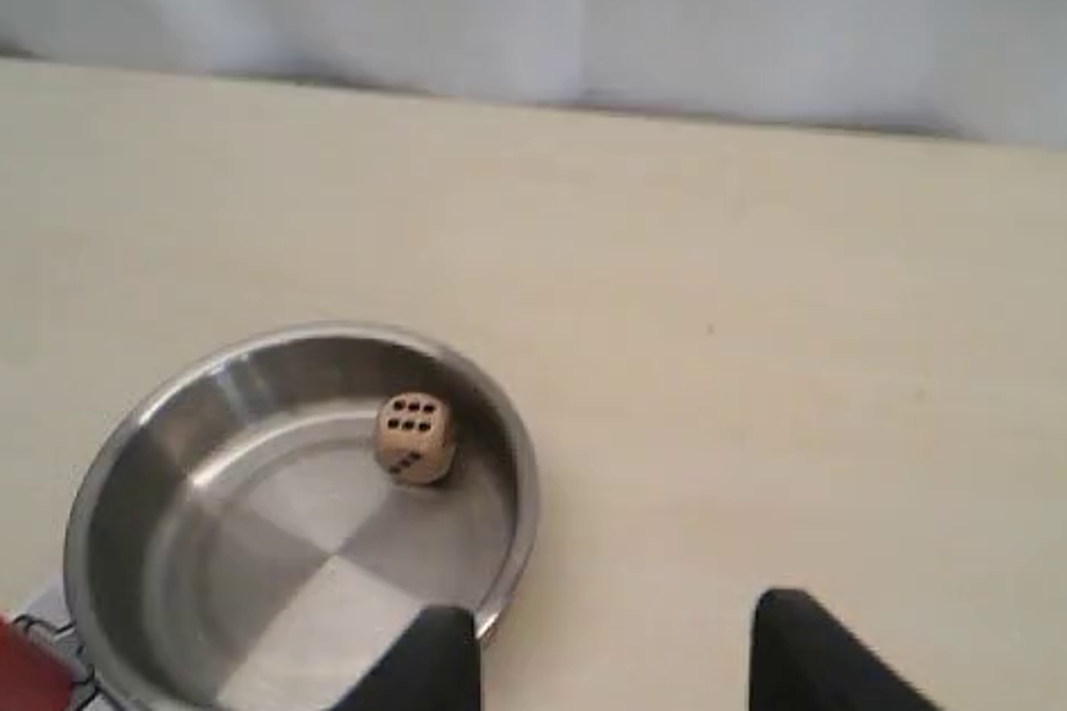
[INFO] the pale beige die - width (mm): 33
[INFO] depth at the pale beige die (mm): 450
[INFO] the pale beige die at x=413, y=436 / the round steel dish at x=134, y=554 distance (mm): 118
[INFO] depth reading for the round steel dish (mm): 440
